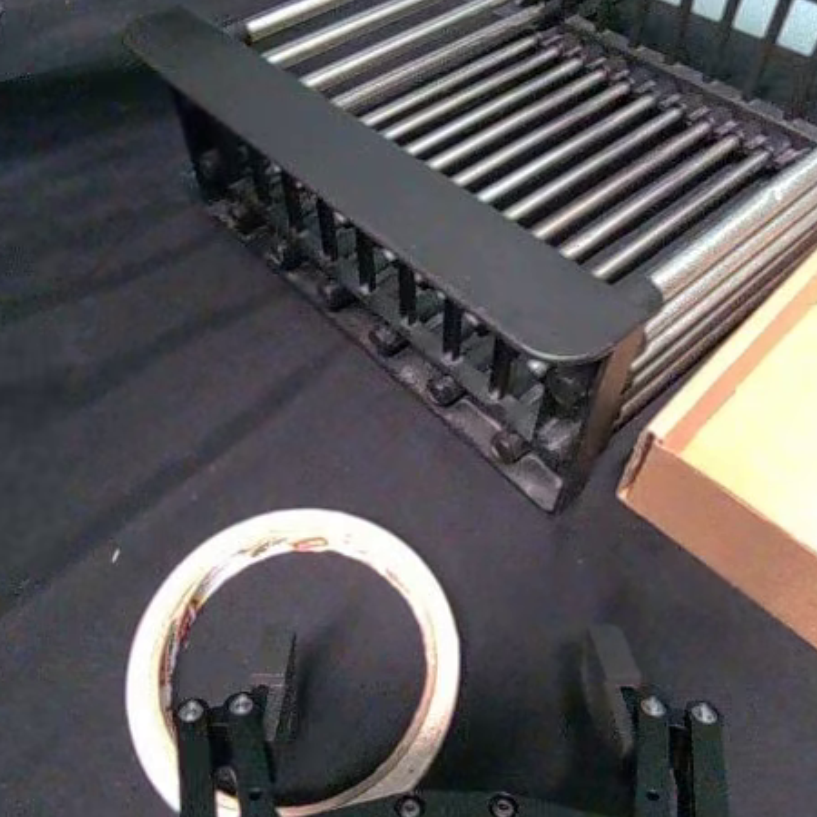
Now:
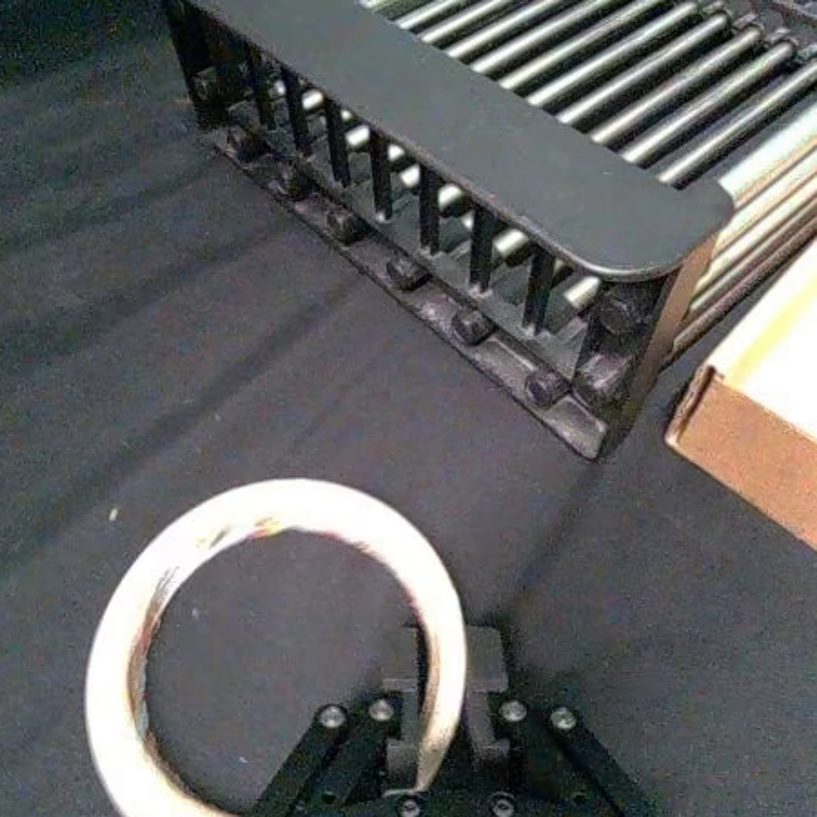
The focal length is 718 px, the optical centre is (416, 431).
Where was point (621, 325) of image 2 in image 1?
[568, 398]
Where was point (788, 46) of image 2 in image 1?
[735, 138]
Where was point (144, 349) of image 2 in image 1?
[147, 404]
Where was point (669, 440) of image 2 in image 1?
[619, 495]
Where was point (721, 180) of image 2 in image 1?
[653, 274]
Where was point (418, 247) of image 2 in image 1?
[397, 317]
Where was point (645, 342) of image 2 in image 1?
[587, 413]
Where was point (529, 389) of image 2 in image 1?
[494, 447]
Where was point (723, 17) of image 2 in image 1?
[678, 110]
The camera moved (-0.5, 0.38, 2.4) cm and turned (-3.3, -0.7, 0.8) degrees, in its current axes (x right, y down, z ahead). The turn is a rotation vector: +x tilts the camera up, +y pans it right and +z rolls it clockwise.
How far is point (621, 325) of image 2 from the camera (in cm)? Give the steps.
Match in image 1: (568, 398)
Lens distortion: small
Without the rotation = (568, 398) rotated by (3.3, 0.7, -0.8) degrees = (577, 354)
Disparity in x = 577 − 621 = -44 px
Pixels from centre = 577 − 416 = 161 px
Depth = (focal length × move right − pixels from centre × move ahead) ÷ disparity = (718 × (-0.5) − 161 × 2.4) ÷ (-44) = (-359 − 386.4) ÷ (-44) = -745.4 ÷ (-44) = 16.9 cm
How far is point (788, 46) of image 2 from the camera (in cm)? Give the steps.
Match in image 1: (735, 138)
Lens distortion: small
Without the rotation = (735, 138) rotated by (3.3, 0.7, -0.8) degrees = (750, 82)
Disparity in x = 750 − 788 = -38 px
Pixels from centre = 750 − 416 = 334 px
Depth = (focal length × move right − pixels from centre × move ahead) ÷ disparity = (718 × (-0.5) − 334 × 2.4) ÷ (-38) = (-359 − 801.6) ÷ (-38) = -1160.6 ÷ (-38) = 30.5 cm
